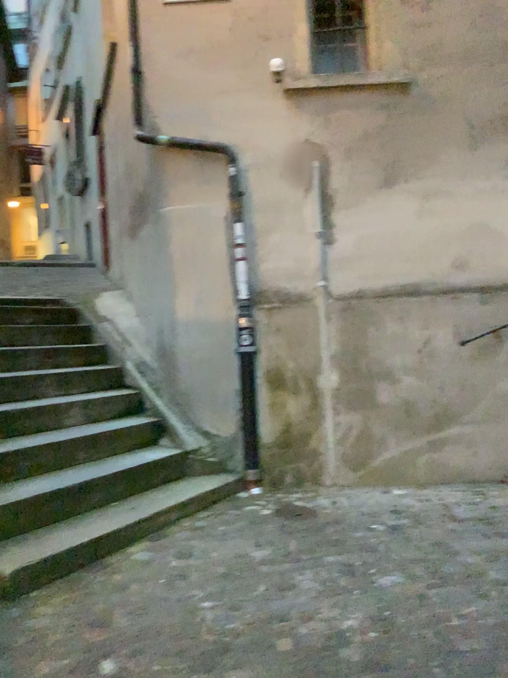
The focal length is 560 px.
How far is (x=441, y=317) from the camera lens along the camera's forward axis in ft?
13.0

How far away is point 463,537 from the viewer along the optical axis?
289 centimetres

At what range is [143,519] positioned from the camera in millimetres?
3104

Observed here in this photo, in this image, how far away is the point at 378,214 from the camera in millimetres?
4102

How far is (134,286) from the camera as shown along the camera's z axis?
15.6 ft

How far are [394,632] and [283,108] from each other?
346 cm

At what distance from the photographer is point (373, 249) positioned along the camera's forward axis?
4.07m

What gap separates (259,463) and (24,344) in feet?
6.99

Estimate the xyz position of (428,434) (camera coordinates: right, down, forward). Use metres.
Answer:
(1.21, 0.71, 3.87)

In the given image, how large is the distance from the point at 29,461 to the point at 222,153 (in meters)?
2.48

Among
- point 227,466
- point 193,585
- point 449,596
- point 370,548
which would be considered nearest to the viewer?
point 449,596

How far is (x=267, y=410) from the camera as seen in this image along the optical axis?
12.8ft

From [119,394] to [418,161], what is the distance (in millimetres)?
2843

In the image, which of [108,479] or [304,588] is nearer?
[304,588]

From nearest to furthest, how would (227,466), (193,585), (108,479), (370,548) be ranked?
(193,585) → (370,548) → (108,479) → (227,466)

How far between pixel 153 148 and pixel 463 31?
96.0 inches

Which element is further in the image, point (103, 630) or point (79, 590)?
point (79, 590)

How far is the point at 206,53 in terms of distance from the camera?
4133 millimetres

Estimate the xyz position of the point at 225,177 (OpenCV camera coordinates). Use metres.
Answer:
(-0.21, -1.13, 4.13)

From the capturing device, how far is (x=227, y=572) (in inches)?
102

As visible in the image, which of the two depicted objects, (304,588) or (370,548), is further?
(370,548)

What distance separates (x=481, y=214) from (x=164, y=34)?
8.77 feet

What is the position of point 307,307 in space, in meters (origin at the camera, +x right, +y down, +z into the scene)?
(0.38, -0.17, 4.00)
